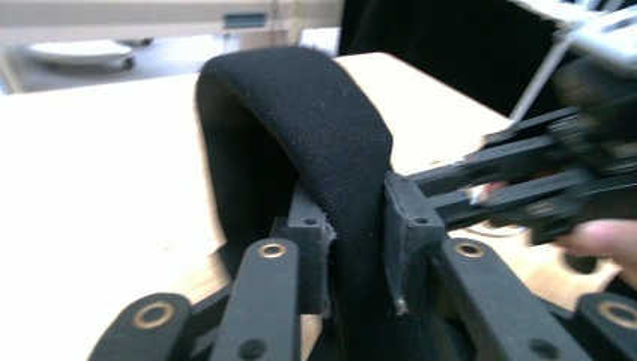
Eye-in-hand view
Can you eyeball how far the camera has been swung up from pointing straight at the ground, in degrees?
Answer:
50
